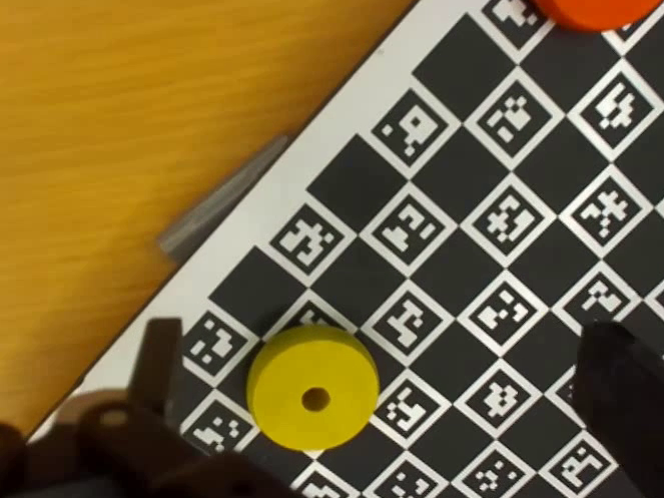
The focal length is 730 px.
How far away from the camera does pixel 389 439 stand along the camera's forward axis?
22.7cm

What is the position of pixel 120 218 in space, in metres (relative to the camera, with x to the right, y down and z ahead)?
(-0.062, -0.009, 0.210)

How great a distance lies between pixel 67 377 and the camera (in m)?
0.221

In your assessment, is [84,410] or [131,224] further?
[131,224]

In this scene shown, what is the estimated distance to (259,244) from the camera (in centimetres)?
19.8

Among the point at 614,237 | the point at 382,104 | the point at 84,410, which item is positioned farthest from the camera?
the point at 614,237

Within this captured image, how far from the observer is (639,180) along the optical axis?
0.706 feet

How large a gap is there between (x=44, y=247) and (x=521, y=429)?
6.10 inches

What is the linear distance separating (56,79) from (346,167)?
84 mm

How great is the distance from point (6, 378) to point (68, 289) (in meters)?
0.036

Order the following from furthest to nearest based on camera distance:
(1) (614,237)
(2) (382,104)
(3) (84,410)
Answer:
(1) (614,237), (2) (382,104), (3) (84,410)

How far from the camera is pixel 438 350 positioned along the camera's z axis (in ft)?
0.722

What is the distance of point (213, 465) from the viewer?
94 mm

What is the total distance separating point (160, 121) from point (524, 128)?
9.9 cm

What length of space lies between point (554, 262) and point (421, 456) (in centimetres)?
7.1

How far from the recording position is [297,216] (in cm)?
19.7

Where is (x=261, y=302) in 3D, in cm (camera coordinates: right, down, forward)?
(-2.0, 1.5, 20.3)

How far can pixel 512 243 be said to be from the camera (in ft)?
0.700

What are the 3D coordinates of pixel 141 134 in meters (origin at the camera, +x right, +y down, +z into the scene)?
(-0.054, -0.033, 0.204)

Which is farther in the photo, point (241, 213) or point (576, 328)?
point (576, 328)

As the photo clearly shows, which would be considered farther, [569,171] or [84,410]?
[569,171]

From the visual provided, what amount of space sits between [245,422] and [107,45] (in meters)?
0.115

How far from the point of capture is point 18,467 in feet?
0.328
